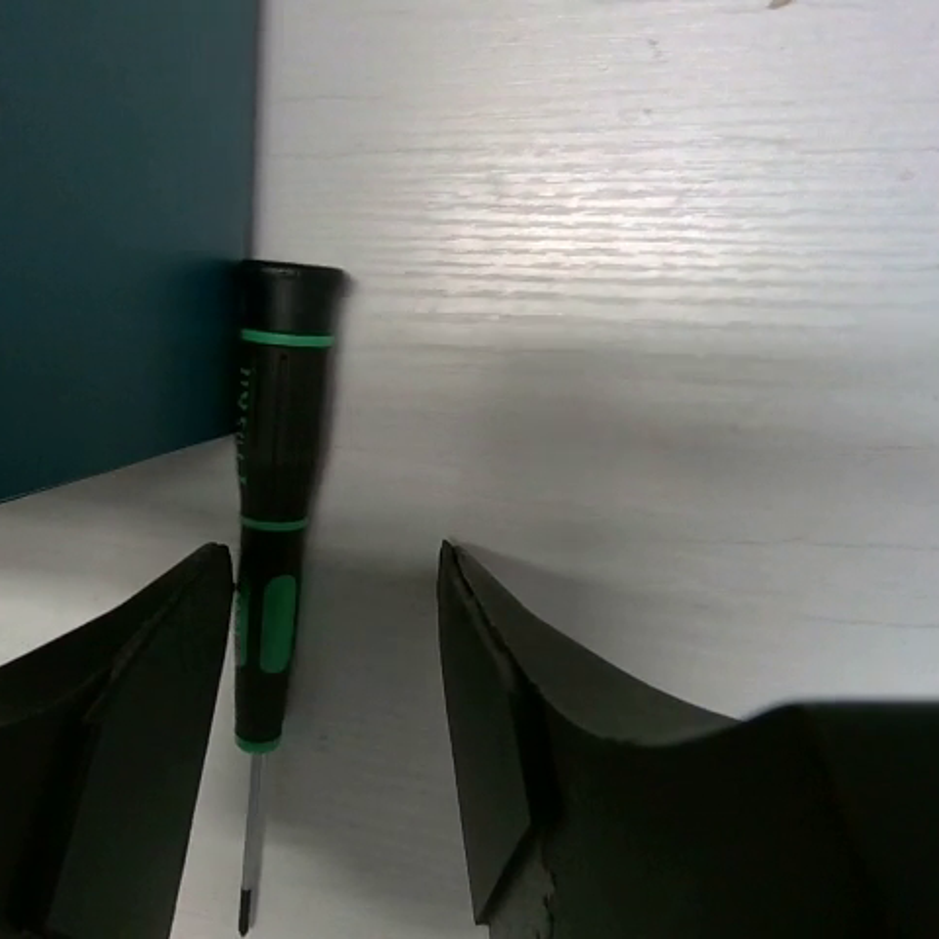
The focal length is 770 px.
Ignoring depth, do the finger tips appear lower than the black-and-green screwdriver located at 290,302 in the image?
Yes
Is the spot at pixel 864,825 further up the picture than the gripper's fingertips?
No
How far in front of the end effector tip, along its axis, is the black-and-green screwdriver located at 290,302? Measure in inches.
1.0in
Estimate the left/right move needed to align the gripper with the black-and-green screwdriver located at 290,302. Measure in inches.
Left: 0.3in
